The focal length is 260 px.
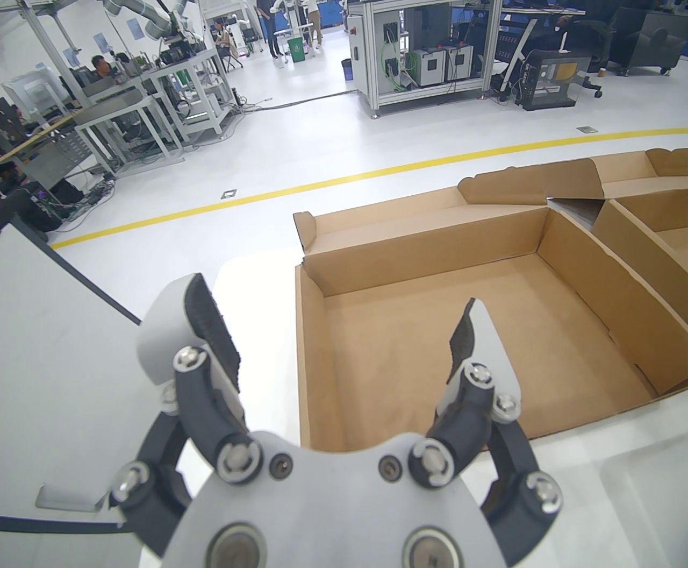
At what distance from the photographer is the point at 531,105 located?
2.28 meters

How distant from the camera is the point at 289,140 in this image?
9.068ft

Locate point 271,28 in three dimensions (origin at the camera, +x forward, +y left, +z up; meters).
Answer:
(4.680, 1.249, 5.023)

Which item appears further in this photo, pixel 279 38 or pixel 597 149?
pixel 279 38

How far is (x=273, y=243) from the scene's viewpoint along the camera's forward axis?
165.2cm

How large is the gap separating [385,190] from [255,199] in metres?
1.03

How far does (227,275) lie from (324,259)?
19.5 cm

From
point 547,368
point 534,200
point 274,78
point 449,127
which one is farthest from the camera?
point 274,78

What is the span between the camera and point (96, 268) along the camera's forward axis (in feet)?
6.04

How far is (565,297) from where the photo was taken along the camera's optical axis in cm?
28.4

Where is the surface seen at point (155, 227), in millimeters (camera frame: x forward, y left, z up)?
(2075, 1491, 501)

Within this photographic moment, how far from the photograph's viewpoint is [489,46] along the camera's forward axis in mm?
2309

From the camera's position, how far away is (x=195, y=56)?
2.83 metres

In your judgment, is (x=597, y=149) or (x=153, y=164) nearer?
(x=597, y=149)

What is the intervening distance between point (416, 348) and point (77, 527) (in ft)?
1.87

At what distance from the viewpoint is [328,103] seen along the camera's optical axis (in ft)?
11.01

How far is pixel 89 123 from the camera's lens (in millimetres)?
2644

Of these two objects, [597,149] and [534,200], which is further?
[597,149]

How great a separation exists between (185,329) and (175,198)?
2829 millimetres

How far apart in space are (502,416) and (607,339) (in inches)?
11.27

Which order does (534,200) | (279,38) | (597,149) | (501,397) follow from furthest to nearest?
(279,38)
(597,149)
(534,200)
(501,397)

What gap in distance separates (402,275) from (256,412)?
0.785 feet

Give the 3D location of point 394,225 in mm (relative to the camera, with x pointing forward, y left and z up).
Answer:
(394, -91, 95)
